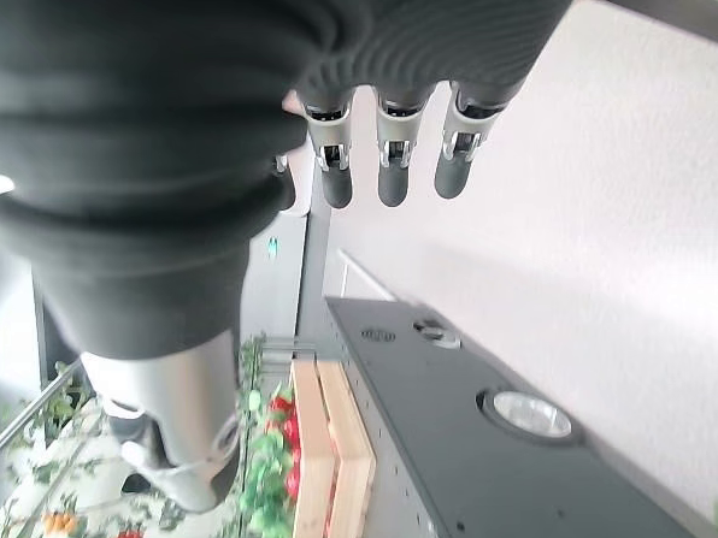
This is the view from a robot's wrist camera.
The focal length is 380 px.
[request] How far does the point at (306, 495) lie from the point of view of this shot?
[reply] Approximately 0.739 m.
[request] Compute the depth of the point at (302, 537) in camera coordinates.
[reply] The depth is 0.763 m.
[request] Can you tell how far the point at (227, 400) is from the camera?
[reply] That's 0.069 m.
[request] The point at (141, 290) is it farther from camera than the point at (705, 436)? Return a boolean.
[reply] False
[request] How far does the point at (564, 332) lie from the point of view of this shot?
[reply] Estimated at 0.839 m.
[request] distance from the point at (227, 400) to the point at (177, 338)?
[reply] About 0.018 m.
[request] Estimate how far from the lens the point at (177, 338) is.
[reply] About 0.059 m from the camera.
